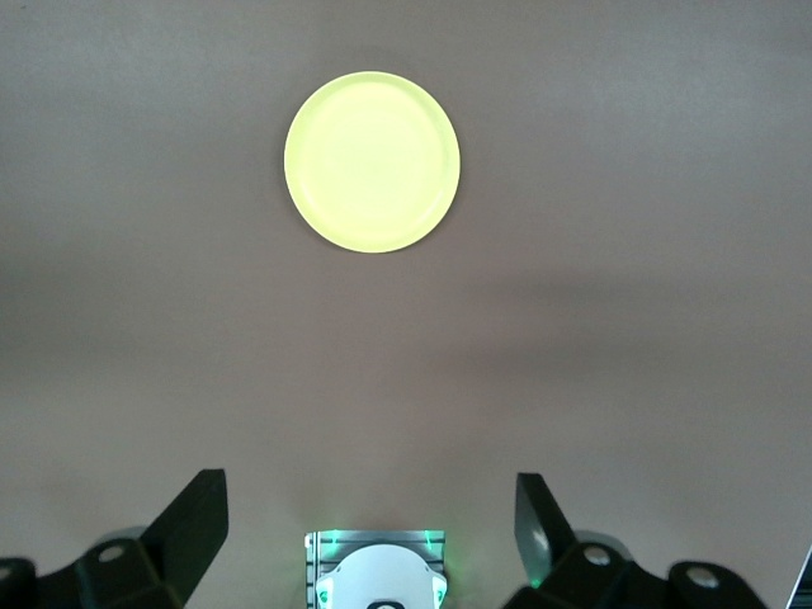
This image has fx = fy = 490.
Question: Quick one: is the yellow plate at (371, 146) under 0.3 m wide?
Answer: yes

